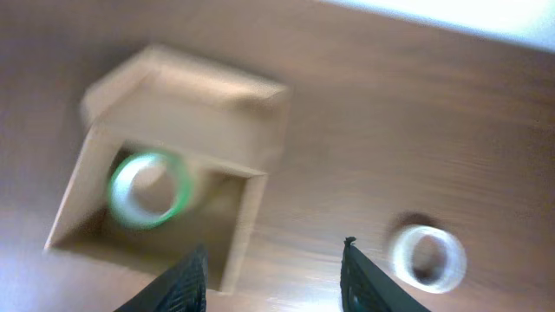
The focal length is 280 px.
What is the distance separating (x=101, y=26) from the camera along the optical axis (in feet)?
1.294

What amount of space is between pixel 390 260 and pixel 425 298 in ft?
0.256

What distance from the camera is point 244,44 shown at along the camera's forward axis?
41.6 centimetres

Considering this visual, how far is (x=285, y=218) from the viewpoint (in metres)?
0.401

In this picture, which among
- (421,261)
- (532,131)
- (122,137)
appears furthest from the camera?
(532,131)

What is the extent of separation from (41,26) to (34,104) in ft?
0.361

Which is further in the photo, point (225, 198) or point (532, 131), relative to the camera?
point (532, 131)

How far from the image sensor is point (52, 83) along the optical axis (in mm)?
380

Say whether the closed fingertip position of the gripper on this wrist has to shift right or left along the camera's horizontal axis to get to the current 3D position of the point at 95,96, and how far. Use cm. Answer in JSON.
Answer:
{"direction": "left", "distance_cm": 18.5}

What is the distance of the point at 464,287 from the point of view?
422 millimetres

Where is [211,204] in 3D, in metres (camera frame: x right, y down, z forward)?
(-0.088, 0.069, 0.390)

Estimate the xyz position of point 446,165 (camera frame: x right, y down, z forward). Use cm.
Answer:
(26.7, 1.7, 43.6)

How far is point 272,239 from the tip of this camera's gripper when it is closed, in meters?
0.313

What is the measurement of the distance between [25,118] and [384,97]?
1.668 ft

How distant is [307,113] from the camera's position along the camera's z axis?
0.418 metres

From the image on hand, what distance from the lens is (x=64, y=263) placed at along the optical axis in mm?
362

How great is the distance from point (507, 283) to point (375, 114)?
0.332 meters

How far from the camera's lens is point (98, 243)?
0.337 metres

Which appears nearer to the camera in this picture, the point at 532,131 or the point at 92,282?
the point at 92,282

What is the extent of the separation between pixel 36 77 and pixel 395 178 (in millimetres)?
526

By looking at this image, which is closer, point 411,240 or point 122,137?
point 122,137

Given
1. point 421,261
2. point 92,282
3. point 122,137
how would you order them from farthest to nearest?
point 421,261 > point 92,282 > point 122,137

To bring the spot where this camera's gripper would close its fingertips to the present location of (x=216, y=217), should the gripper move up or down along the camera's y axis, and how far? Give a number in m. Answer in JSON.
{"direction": "down", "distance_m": 0.052}

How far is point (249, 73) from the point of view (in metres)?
0.413

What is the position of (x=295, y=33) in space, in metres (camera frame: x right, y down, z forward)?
(0.031, -0.185, 0.426)

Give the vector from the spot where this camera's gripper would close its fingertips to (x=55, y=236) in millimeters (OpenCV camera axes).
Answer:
(-222, 48, 188)

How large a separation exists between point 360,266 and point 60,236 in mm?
331
